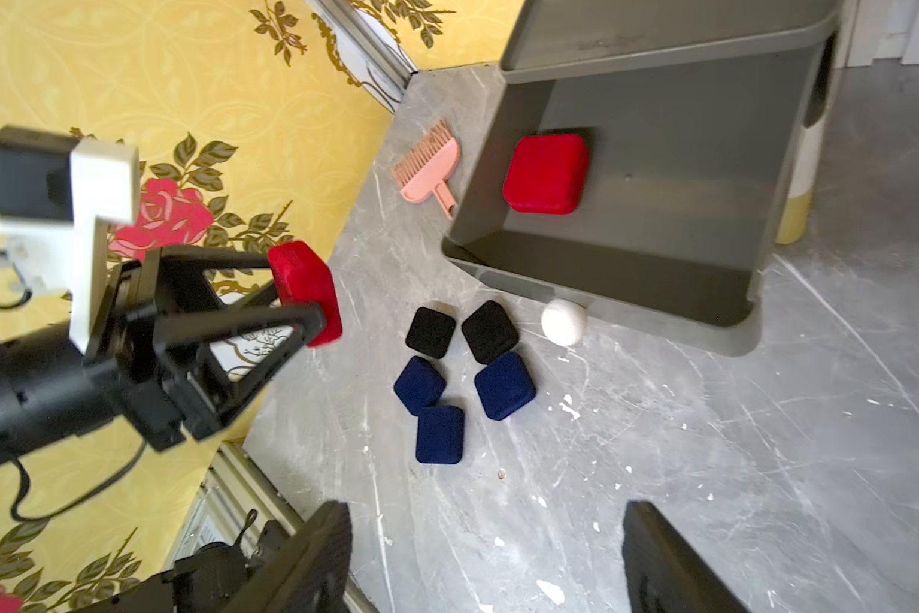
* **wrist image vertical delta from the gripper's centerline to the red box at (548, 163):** 3.2 cm up
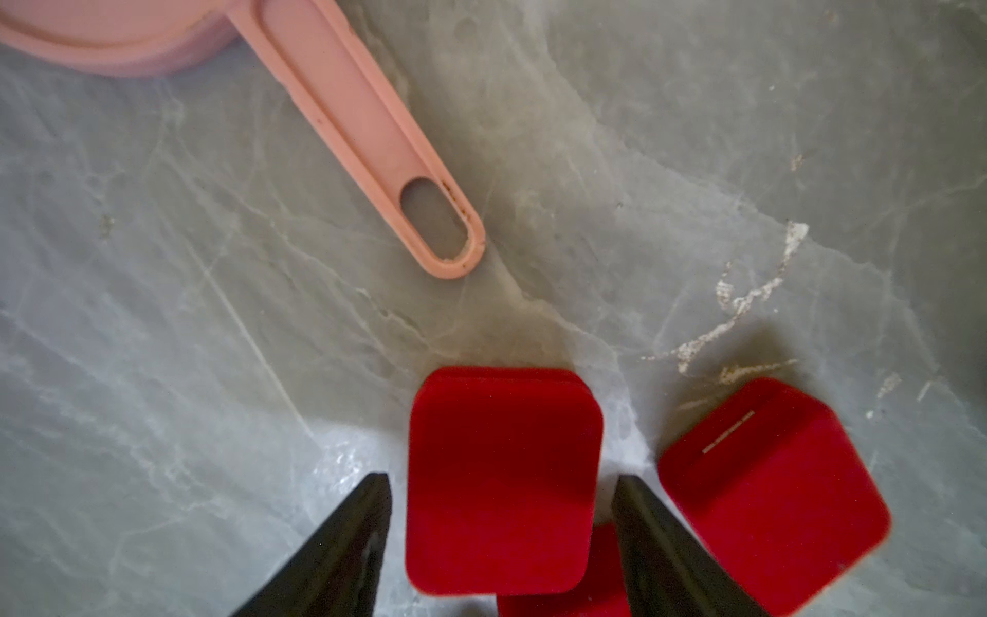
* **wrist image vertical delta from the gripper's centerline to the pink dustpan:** 10.3 cm up
